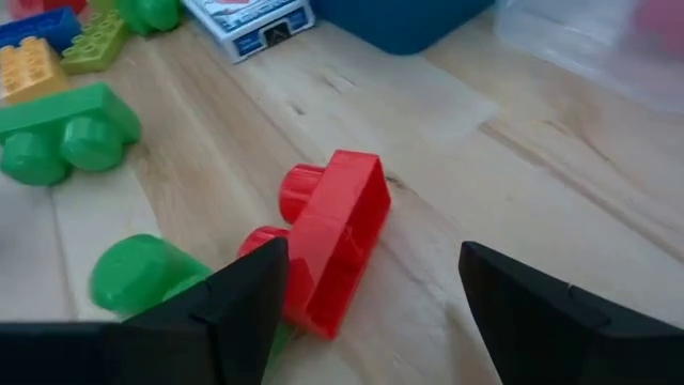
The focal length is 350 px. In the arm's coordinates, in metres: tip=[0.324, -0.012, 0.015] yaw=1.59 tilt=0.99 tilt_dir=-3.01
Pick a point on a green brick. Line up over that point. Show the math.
Green brick: at (67, 129)
Going straight down, the gripper lands at: (383, 288)
Error right in the picture ~ -0.156 m
Error up in the picture ~ 0.082 m
Picture right, in the arm's axes = (cos(yaw), sin(yaw)) = (cos(1.59), sin(1.59)) = (-0.019, 1.000)
Picture up, in the arm's axes = (-sin(yaw), cos(yaw)) = (-1.000, -0.019)
Move = error right * picture right + error up * picture up = -0.156 * (-0.019, 1.000) + 0.082 * (-1.000, -0.019) = (-0.079, -0.158) m
Goal = tip + move = (0.324, -0.012) + (-0.079, -0.158) = (0.245, -0.170) m
Length of the move = sqrt((-0.079)**2 + (-0.158)**2) = 0.177 m
Lined up to begin with (within 0.02 m)? 0.177 >= 0.02, so no
